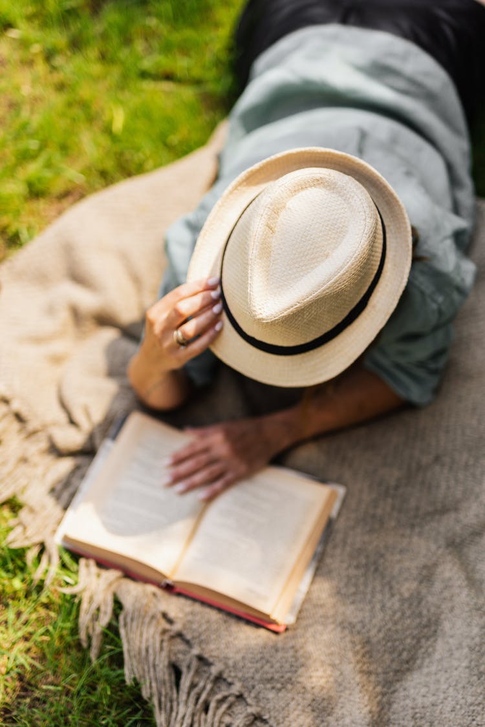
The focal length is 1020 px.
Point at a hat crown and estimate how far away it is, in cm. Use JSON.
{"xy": [302, 256], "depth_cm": 95.8}
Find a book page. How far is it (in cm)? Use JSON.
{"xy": [138, 499], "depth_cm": 124.2}
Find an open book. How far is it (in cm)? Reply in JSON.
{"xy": [198, 534], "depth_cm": 122.2}
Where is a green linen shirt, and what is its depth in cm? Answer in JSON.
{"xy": [390, 138], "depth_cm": 119.1}
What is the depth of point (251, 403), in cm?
135.0
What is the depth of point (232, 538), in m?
1.218
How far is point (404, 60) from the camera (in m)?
1.254
